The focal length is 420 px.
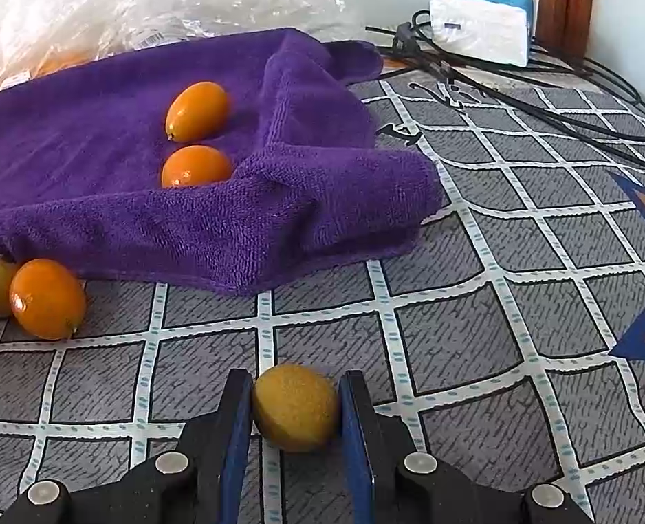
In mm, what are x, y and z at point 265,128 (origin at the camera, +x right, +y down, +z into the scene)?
(-31, -74, 225)

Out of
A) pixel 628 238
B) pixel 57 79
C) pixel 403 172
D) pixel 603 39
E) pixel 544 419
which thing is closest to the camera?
pixel 544 419

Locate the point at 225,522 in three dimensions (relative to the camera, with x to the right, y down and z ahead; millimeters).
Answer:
(-17, 48, 66)

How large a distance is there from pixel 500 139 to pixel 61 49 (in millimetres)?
425

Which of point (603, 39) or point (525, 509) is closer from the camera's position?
point (525, 509)

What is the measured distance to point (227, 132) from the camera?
0.778ft

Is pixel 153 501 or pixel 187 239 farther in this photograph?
pixel 187 239

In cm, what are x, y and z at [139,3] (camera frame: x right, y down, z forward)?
(-18.0, -26.5, 34.4)

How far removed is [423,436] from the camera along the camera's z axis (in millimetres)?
113

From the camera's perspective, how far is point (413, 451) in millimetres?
84

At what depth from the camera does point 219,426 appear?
0.088 m

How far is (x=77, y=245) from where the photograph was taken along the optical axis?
15.7 cm

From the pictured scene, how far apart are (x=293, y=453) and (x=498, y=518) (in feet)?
0.217

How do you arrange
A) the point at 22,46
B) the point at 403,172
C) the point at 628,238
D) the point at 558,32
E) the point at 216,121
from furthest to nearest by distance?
the point at 558,32
the point at 22,46
the point at 216,121
the point at 628,238
the point at 403,172

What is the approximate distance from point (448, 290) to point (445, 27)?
29.0 centimetres

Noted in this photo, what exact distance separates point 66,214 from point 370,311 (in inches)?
4.95

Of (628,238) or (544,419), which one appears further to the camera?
(628,238)

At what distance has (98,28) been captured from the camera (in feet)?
1.170

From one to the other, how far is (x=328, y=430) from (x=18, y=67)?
1.590 ft

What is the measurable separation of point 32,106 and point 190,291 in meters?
0.289

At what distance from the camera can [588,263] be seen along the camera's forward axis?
0.154 meters

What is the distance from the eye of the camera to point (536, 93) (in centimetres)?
28.1

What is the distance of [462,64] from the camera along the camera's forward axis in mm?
316
